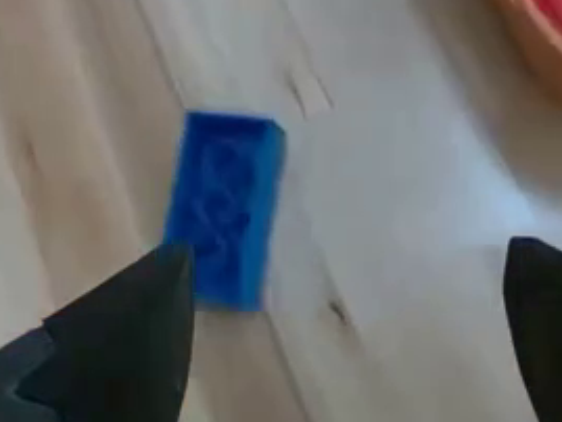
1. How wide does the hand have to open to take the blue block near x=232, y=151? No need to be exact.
Somewhere near 4 cm.
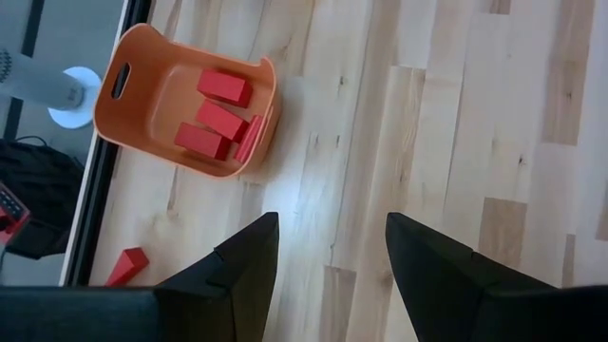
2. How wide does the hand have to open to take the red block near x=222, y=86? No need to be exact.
Somewhere near 3 cm.
